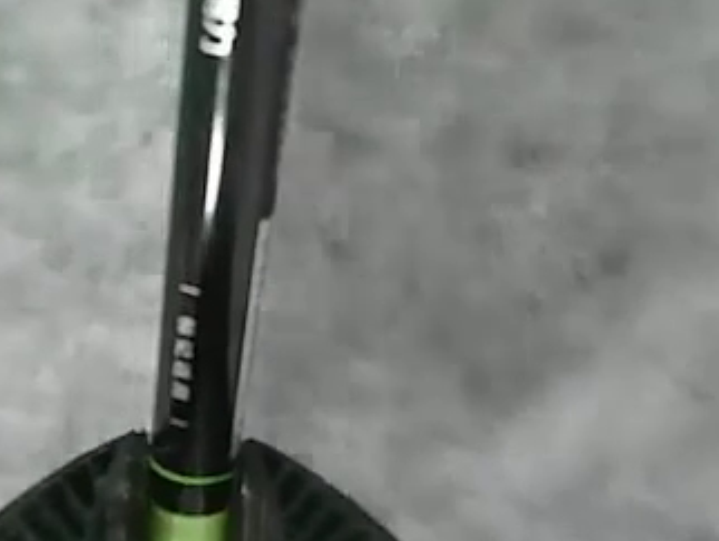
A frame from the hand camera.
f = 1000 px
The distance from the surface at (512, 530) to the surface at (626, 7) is 2.8 in.
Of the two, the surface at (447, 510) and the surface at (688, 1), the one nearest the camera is the surface at (688, 1).
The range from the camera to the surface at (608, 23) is 4.7 in.
